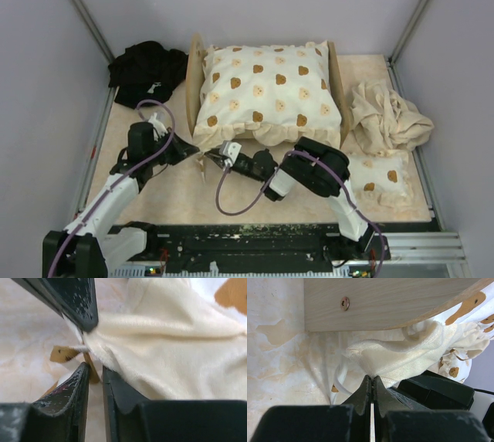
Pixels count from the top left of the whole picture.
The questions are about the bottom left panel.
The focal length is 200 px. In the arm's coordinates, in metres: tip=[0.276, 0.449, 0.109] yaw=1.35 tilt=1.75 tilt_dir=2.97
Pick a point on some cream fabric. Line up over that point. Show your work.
Cream fabric: at (179, 348)
Going straight down, the gripper lands at: (97, 366)
Gap right in the picture ≈ 0.039 m
Gap up in the picture ≈ -0.017 m (measured in the arm's xy plane; from this camera angle, the point appears above the landing spot)
Picture right, in the arm's axes = (cos(yaw), sin(yaw)) = (cos(1.35), sin(1.35)) = (0.219, 0.976)
Picture up, in the arm's axes = (-sin(yaw), cos(yaw)) = (-0.976, 0.219)
Move = gap right × picture right + gap up × picture up = 0.039 × (0.219, 0.976) + (-0.017) × (-0.976, 0.219) = (0.025, 0.034) m
Goal = tip + move = (0.276, 0.449) + (0.025, 0.034) = (0.301, 0.483) m
Distance to move = √(0.025² + 0.034²) = 0.042 m
Lined up to begin with (within 0.02 m)? 0.042 ≥ 0.02, so no
